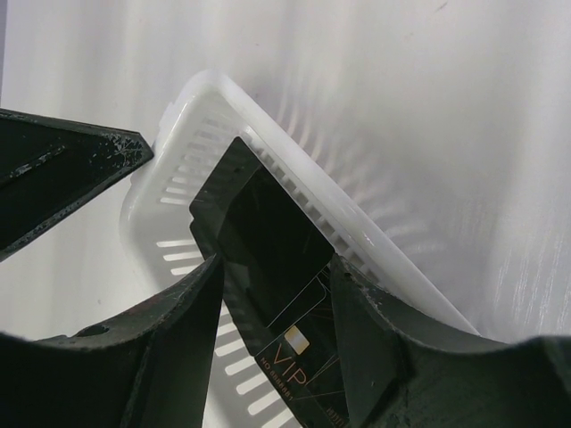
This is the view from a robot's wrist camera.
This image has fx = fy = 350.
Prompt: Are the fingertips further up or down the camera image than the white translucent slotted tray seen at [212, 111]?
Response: down

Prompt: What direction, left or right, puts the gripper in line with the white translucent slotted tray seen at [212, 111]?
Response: left

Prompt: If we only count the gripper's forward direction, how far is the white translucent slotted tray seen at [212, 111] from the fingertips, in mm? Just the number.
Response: 62

